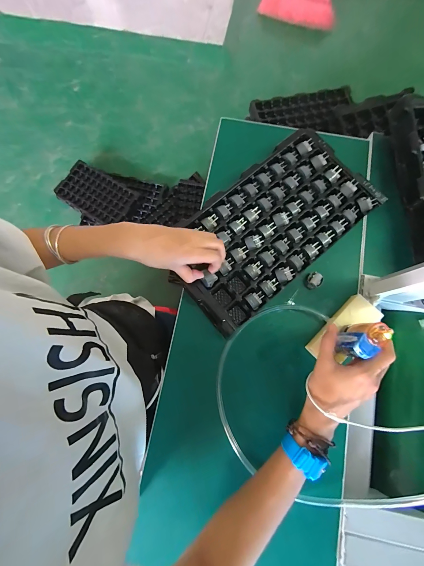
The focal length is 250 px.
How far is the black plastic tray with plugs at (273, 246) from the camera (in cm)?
43.6
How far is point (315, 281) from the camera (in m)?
0.41
